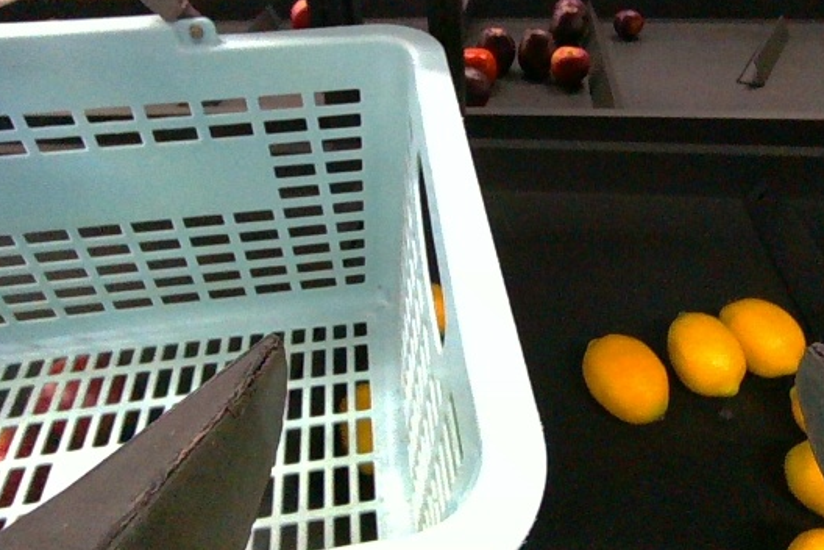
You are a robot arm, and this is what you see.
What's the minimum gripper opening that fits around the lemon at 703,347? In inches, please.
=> 2.6
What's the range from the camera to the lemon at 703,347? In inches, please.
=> 22.3
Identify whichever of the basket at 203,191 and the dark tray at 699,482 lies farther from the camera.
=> dark tray
